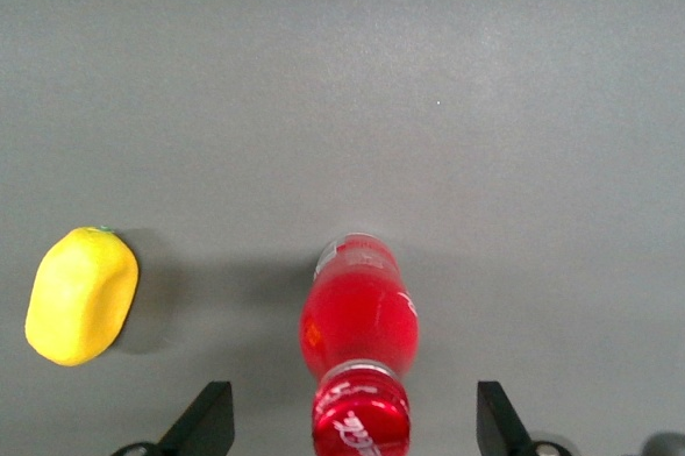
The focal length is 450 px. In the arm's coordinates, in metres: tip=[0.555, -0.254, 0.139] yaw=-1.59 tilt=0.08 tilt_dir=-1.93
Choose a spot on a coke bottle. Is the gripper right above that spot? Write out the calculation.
Coke bottle: at (357, 349)
Spot straight below the gripper: (349, 393)
Error right in the picture ≈ 0.004 m
Error up in the picture ≈ 0.019 m
Picture right, in the arm's axes = (cos(yaw), sin(yaw)) = (cos(-1.59), sin(-1.59)) = (-0.019, -1.000)
Picture up, in the arm's axes = (-sin(yaw), cos(yaw)) = (1.000, -0.019)
Move = error right × picture right + error up × picture up = 0.004 × (-0.019, -1.000) + 0.019 × (1.000, -0.019) = (0.019, -0.004) m
Target = tip + move = (0.555, -0.254) + (0.019, -0.004) = (0.574, -0.258) m
Distance to move = √(0.019² + (-0.004)²) = 0.019 m
Lined up (within 0.02 m)? 0.019 < 0.02, so yes
